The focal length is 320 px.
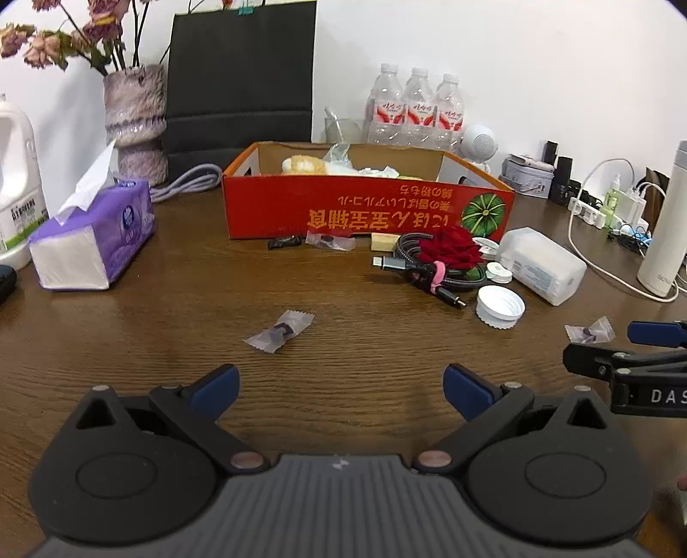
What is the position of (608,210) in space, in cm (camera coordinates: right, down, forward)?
(57.4, -16.8, 50.1)

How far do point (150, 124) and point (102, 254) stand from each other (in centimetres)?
36.2

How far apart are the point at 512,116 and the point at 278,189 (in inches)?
23.99

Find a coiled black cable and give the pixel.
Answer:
(412, 268)

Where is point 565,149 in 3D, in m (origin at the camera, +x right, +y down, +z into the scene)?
(0.578, -0.360, 0.627)

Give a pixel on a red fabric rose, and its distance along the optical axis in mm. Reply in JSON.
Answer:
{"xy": [451, 249], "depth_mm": 272}

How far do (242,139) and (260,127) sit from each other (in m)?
0.037

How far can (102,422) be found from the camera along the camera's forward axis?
0.230 ft

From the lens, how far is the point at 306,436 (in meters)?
0.155

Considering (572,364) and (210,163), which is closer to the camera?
(572,364)

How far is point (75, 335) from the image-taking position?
19.2 cm

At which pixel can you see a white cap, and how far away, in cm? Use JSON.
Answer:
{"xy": [500, 307], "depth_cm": 23.0}

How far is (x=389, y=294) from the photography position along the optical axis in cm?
26.4

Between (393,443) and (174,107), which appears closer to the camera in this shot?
(393,443)

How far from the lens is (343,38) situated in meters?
0.480

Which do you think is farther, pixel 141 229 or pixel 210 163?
pixel 210 163

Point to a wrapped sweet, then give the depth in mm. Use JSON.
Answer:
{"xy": [279, 332], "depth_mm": 202}

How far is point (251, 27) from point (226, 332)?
486mm

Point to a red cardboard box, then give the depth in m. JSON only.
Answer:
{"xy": [369, 210], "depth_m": 0.328}

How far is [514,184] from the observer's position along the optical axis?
0.622 metres

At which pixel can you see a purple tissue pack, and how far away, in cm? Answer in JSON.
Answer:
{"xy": [92, 238], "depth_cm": 21.2}

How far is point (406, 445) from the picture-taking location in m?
0.152

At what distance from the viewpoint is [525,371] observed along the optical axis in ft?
0.643
